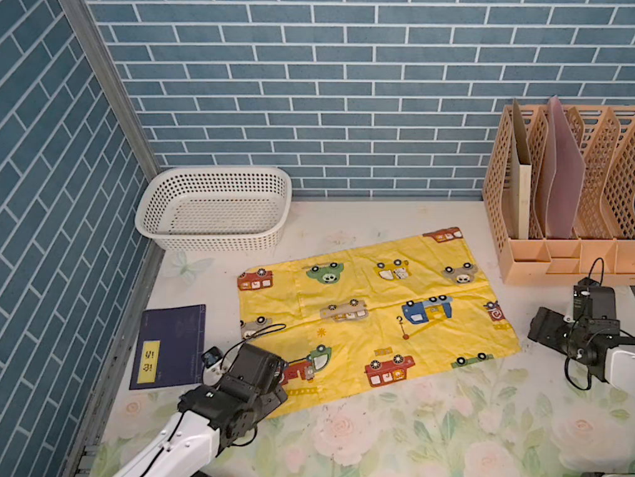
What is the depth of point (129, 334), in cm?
100.5
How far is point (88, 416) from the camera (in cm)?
91.9
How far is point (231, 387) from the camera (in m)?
0.663
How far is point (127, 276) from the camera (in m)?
1.076
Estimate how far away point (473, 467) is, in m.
0.821
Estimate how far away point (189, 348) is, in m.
0.952
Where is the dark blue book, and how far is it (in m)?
(167, 354), 0.939 m
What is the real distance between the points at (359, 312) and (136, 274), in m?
0.568
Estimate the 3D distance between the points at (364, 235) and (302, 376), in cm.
38.9
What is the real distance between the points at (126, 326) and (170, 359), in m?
0.194
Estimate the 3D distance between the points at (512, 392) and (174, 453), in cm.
63.2
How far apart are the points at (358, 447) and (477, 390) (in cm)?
25.6
